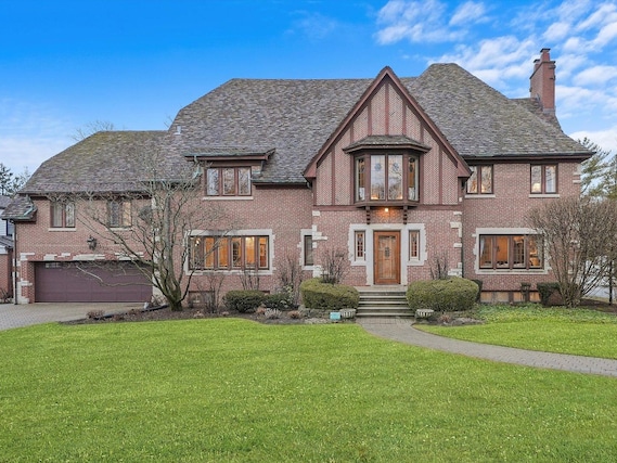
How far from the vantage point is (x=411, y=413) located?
5.81m

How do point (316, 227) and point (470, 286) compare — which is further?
point (316, 227)

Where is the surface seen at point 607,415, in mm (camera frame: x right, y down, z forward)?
(4268, 2627, 5596)

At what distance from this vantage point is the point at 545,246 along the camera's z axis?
17.3 metres

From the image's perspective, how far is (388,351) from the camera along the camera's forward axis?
31.3ft

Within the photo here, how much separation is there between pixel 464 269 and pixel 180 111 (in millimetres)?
17963

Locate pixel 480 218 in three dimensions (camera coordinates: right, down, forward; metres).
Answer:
(8.45, -0.64, 19.39)

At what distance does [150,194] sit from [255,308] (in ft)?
24.9

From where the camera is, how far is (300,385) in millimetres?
7151

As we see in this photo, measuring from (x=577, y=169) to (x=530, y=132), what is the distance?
9.16 ft

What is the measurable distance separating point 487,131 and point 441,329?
1221 centimetres

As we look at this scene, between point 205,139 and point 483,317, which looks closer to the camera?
point 483,317

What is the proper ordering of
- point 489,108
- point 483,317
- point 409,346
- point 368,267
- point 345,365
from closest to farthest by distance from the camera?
point 345,365 < point 409,346 < point 483,317 < point 368,267 < point 489,108

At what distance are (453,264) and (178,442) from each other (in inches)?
581

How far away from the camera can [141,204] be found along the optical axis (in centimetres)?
2106

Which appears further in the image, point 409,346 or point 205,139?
point 205,139

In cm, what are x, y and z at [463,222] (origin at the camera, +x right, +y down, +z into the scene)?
(763, -43, 1948)

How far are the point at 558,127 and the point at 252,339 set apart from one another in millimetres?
21189

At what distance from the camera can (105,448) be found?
5.01 meters

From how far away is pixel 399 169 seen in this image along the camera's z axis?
17292 millimetres

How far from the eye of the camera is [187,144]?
21537 mm

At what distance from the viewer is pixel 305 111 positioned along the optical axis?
23075 millimetres

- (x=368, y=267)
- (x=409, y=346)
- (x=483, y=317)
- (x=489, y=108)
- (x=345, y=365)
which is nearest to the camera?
(x=345, y=365)
